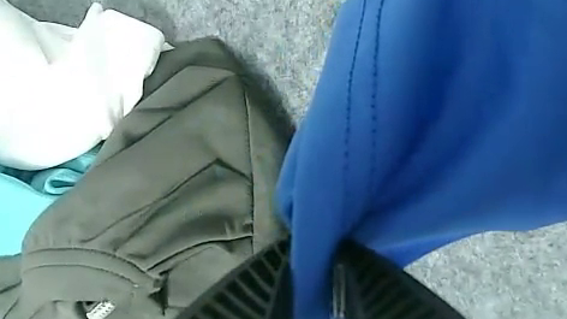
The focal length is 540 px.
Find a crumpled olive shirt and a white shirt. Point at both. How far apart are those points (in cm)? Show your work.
Crumpled olive shirt: at (153, 213), depth ≈ 22.8 cm
White shirt: at (43, 94), depth ≈ 24.1 cm
Offset in the image plane ≈ 7.4 cm
Depth offset = 24.1 - 22.8 = 1.3 cm
Total distance = √(offset in the image plane² + depth offset²) = √(7.4² + 1.3²) = 7.5 cm
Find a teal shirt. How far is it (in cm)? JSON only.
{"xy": [9, 213], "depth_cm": 24.6}
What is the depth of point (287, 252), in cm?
12.5
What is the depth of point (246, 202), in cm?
22.8
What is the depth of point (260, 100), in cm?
23.8
